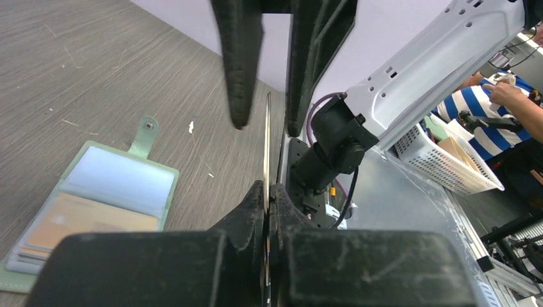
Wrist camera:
depth of the point at (395, 103): 0.35 m
the point at (479, 287) camera depth: 0.54 m
closest to lens, the point at (145, 13) or the point at (64, 178): The point at (64, 178)
far object the point at (510, 78) vs the point at (444, 185): The point at (510, 78)
measured distance the point at (395, 103) to the point at (64, 178): 0.37 m
